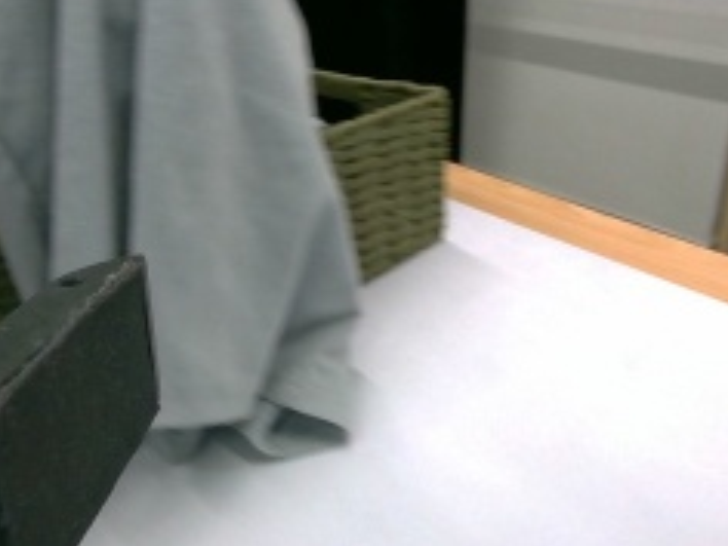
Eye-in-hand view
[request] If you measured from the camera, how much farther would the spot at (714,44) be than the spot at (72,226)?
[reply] 103.3cm
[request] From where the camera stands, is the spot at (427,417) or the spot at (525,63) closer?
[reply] The spot at (427,417)
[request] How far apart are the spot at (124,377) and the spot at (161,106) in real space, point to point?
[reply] 21.2cm
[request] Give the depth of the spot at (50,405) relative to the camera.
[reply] 7.2cm
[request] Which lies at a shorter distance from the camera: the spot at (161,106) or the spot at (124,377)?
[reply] The spot at (124,377)
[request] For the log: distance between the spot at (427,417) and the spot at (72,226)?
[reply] 19.6cm
